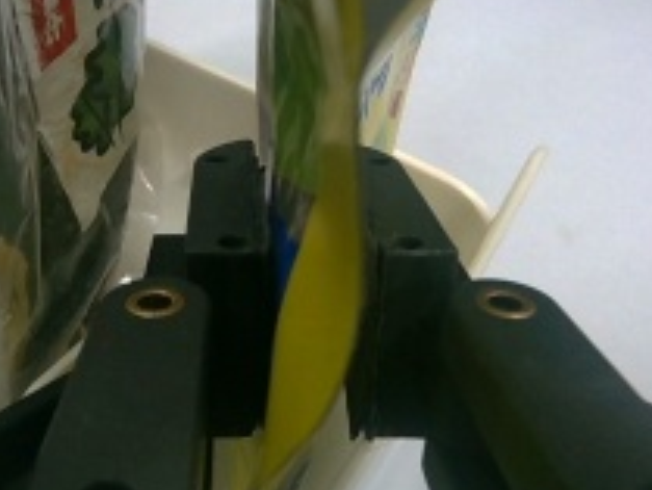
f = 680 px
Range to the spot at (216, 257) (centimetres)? around 8.5 cm
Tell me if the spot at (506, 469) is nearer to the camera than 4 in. yes
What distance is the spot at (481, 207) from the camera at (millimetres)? around 183 mm
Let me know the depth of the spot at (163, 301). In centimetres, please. around 8.0 cm
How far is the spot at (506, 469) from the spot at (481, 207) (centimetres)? around 12.4 cm
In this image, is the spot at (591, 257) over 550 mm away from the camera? no
